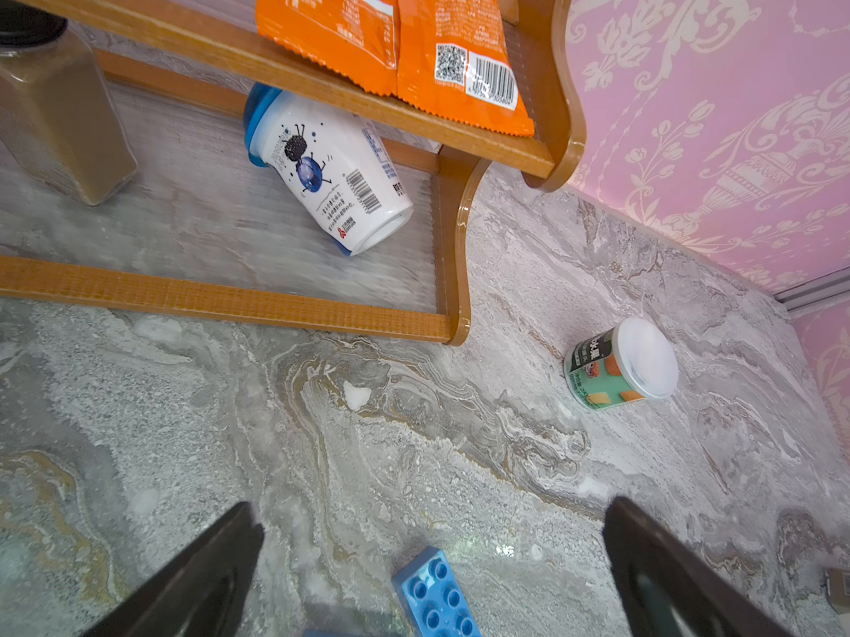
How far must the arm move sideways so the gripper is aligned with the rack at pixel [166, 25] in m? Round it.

0.09 to the left

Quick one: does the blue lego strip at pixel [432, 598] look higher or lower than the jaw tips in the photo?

lower

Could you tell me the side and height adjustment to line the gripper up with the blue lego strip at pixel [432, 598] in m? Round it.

0.00 to the left, 0.15 down

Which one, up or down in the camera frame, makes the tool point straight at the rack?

up

